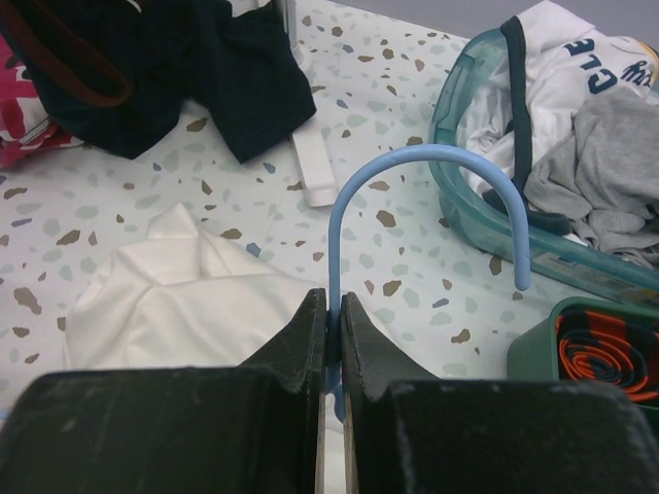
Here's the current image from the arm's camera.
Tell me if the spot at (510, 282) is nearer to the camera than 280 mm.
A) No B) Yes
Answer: A
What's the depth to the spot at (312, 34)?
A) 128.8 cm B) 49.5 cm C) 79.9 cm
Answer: B
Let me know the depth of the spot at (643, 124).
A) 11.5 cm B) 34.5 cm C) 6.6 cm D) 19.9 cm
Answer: B
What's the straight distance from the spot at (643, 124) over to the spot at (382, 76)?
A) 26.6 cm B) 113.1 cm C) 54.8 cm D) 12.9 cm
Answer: A
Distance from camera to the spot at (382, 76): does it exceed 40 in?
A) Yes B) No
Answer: B
